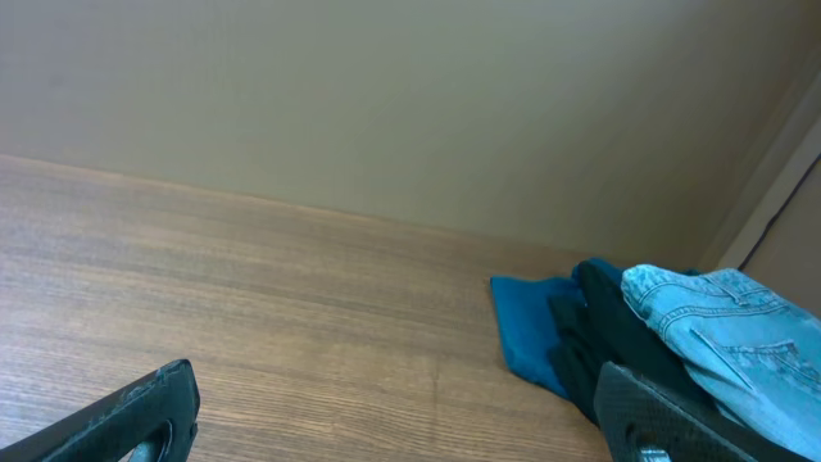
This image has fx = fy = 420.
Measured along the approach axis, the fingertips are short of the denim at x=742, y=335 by 244 mm.
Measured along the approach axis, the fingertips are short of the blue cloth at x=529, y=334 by 270 mm.
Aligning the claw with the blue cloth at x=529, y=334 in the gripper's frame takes 123 mm right and 201 mm down.
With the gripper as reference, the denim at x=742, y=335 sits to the right.
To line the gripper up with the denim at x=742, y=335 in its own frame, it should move 316 mm right and 182 mm down.
